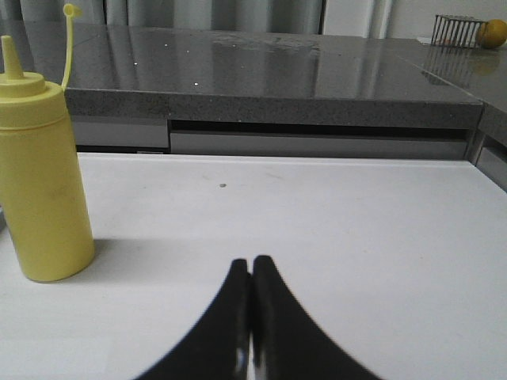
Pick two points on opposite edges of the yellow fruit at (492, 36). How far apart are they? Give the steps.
Physical size ≈ 6.9 cm
Opposite edges: (492, 20), (492, 48)
Apparent size = 48 - 20 = 28 px
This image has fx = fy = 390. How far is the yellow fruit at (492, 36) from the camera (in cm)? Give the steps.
Distance from the camera = focal length × physical size / apparent size = 390 × 6.9 / 28 = 96.1 cm
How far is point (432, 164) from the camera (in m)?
0.596
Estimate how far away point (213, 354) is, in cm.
6.8
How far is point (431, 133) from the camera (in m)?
0.609
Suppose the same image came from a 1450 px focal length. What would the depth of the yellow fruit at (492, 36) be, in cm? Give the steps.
Distance from the camera = focal length × physical size / apparent size = 1450 × 6.9 / 28 = 357.3 cm
